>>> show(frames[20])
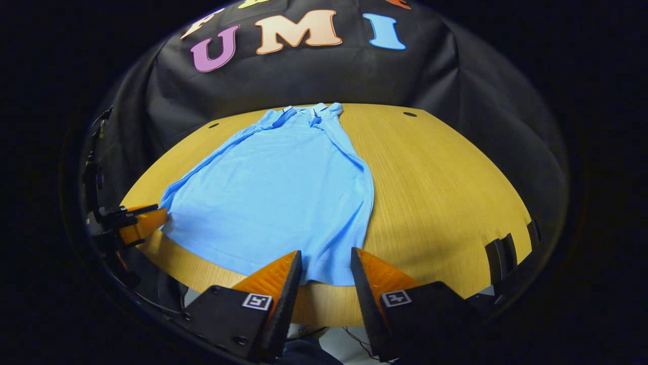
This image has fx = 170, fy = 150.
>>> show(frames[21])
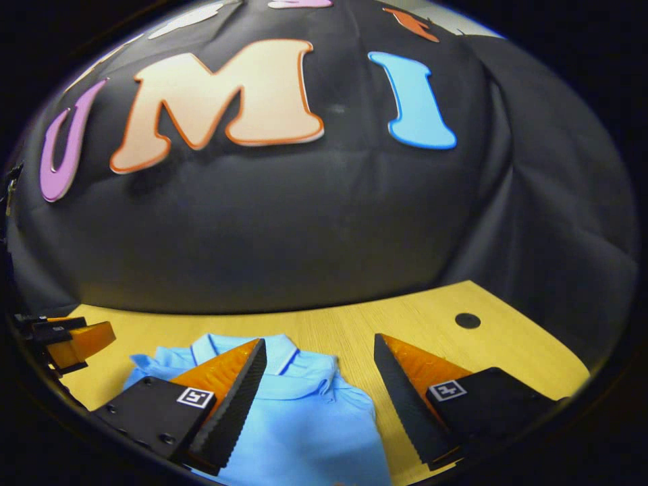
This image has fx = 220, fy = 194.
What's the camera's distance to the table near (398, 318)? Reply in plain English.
I'd say 34.8 centimetres.
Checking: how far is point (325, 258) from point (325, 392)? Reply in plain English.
About 23.7 centimetres.
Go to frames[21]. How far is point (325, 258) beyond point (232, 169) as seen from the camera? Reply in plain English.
About 8.6 centimetres.
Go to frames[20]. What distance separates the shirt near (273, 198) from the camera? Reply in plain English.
About 21.3 centimetres.
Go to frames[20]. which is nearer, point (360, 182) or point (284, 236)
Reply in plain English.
point (284, 236)
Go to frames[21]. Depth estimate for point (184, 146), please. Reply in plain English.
24.0 centimetres from the camera.
